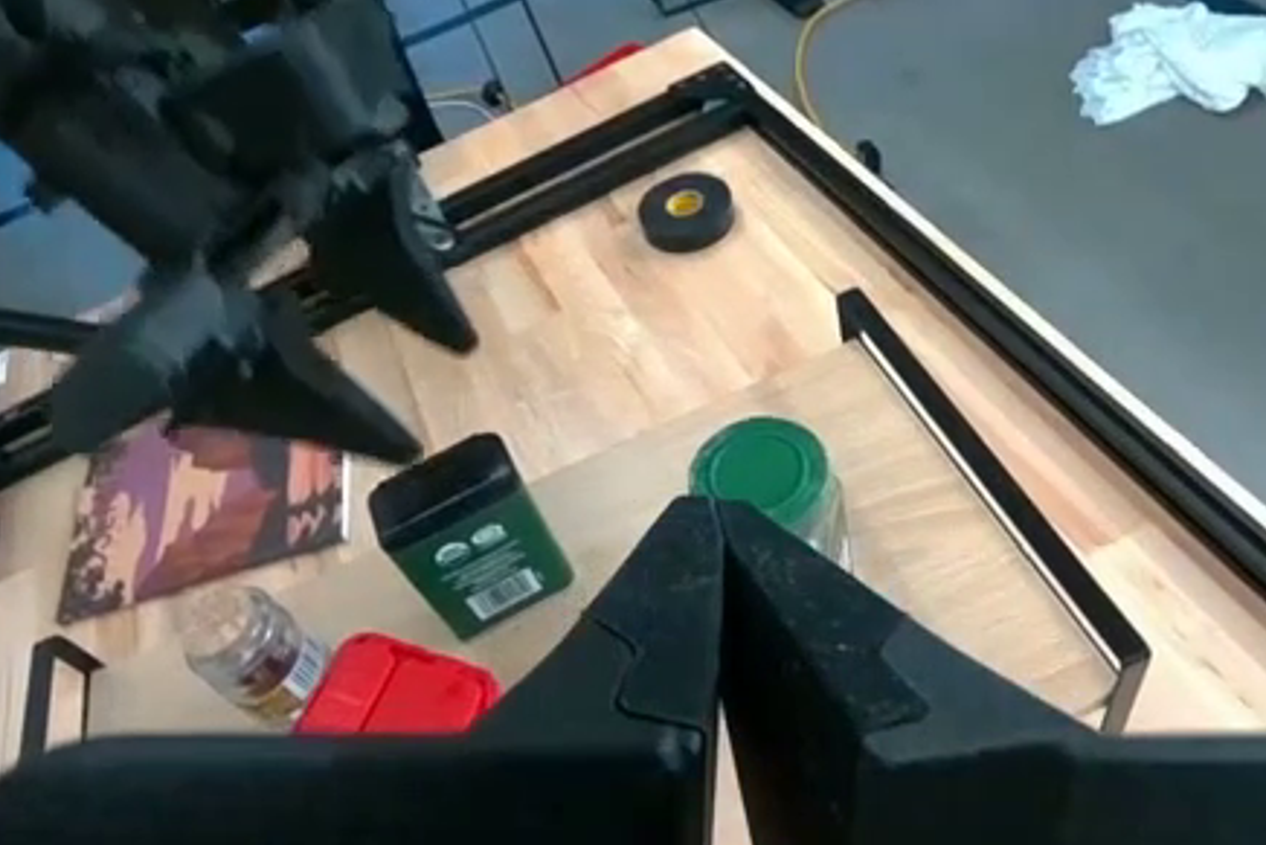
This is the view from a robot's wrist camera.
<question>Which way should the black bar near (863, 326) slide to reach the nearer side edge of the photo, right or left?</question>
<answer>Right</answer>
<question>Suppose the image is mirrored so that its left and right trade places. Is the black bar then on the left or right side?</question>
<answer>Left</answer>
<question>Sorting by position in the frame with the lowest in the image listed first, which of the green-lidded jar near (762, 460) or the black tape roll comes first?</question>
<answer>The green-lidded jar</answer>
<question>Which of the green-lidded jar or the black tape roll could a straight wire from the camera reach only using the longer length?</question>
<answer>The black tape roll</answer>
